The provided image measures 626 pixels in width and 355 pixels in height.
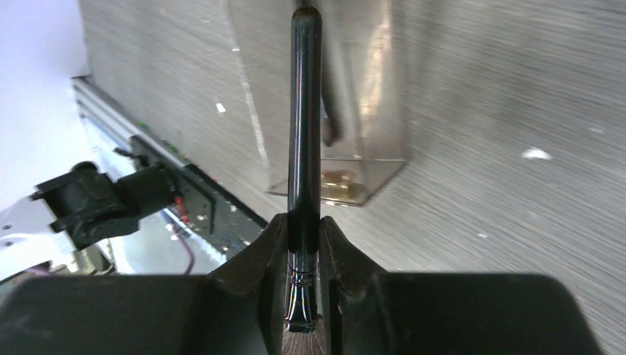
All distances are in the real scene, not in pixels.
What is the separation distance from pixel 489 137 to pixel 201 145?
1.027 feet

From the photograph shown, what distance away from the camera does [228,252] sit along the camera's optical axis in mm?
437

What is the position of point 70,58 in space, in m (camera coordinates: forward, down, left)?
(0.558, -0.217, 0.422)

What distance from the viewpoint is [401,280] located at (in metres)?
0.034

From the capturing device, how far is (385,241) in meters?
0.264

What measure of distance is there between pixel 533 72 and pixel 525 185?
63 millimetres

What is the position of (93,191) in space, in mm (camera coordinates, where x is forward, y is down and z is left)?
(366, 11, 250)

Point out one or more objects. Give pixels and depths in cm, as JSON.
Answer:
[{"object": "drawer", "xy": [373, 89], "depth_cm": 22.1}, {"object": "handle", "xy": [304, 112], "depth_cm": 12.6}]

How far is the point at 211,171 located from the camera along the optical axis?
0.396m

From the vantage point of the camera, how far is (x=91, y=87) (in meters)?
0.548

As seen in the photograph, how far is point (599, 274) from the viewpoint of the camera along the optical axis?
177mm

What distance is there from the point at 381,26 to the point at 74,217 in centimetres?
35.8

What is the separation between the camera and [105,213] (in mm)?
366

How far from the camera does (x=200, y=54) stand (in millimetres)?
325

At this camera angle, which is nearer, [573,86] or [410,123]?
[573,86]

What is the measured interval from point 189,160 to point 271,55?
0.216m

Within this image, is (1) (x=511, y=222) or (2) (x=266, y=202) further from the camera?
(2) (x=266, y=202)
